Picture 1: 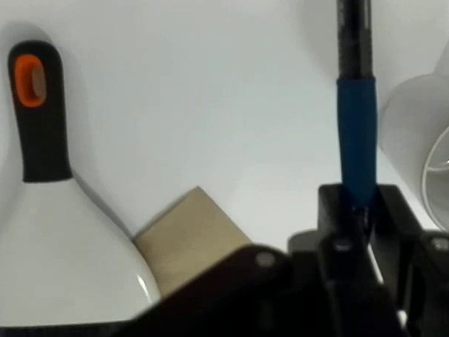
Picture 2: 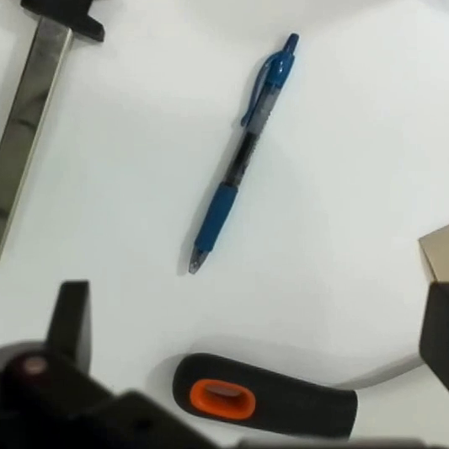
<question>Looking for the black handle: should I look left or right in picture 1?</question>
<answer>Left</answer>
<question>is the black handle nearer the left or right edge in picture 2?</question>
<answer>Right</answer>
